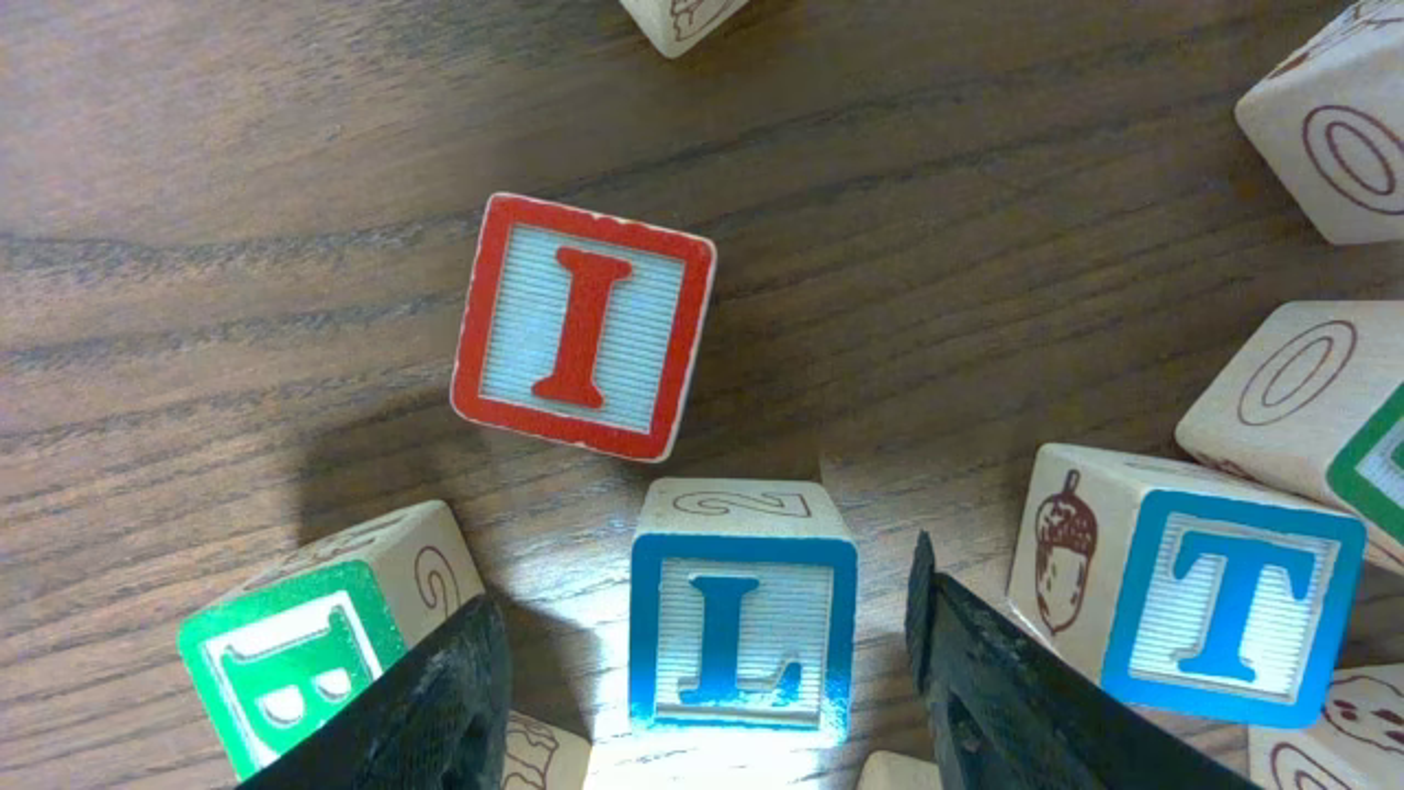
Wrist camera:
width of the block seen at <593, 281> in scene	3 cm
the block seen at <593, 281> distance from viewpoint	9 cm
